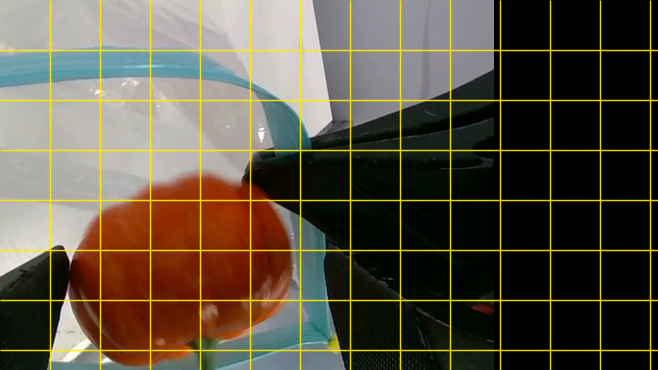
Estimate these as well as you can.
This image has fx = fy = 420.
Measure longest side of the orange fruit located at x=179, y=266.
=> 3.0in
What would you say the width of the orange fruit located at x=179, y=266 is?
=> 2.1in
